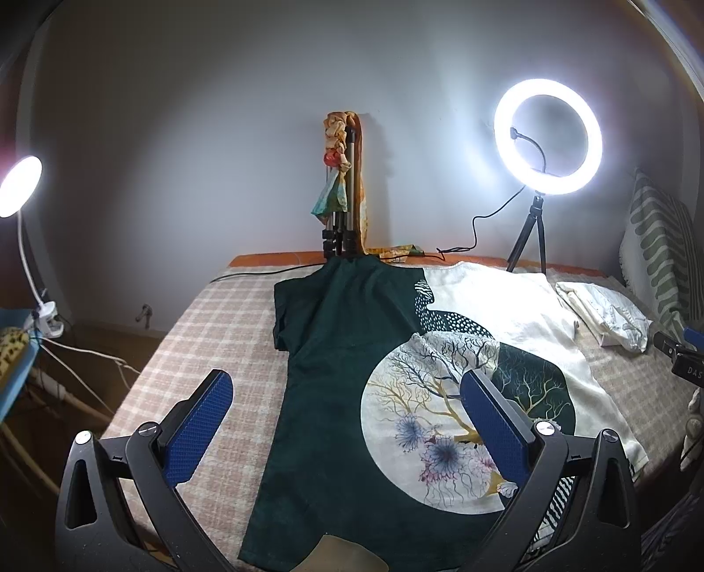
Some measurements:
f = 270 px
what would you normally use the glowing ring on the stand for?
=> lighting for photos or videos
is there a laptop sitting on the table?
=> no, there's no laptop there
If you measured from the camera, would the grey wall at (198, 154) or point (407, 317) be closer? Answer in JSON.
=> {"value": "point (407, 317)"}
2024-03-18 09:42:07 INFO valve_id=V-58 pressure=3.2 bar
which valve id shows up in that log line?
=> the valve id is V-58.
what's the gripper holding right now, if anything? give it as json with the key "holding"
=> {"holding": null}
